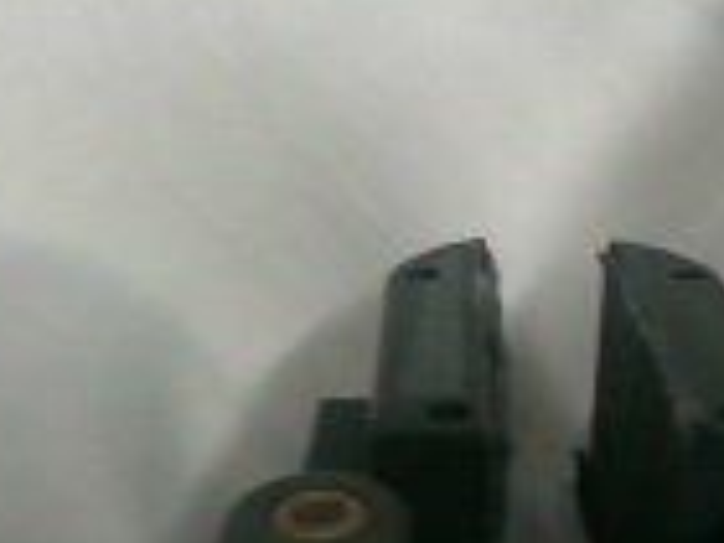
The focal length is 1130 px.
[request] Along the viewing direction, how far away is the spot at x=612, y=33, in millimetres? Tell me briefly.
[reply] Roughly 191mm from the viewpoint.
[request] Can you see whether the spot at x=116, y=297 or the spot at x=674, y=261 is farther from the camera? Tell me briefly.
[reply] Farther: the spot at x=116, y=297
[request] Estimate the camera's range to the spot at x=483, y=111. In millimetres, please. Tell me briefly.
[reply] It's about 180mm away.
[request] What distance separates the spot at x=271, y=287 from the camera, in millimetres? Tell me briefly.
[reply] The spot at x=271, y=287 sits about 160mm away.
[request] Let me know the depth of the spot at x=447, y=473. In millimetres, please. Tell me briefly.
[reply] About 81mm.
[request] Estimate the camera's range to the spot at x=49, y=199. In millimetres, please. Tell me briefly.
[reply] 155mm.
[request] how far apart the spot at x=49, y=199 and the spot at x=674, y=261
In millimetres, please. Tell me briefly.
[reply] Roughly 85mm.
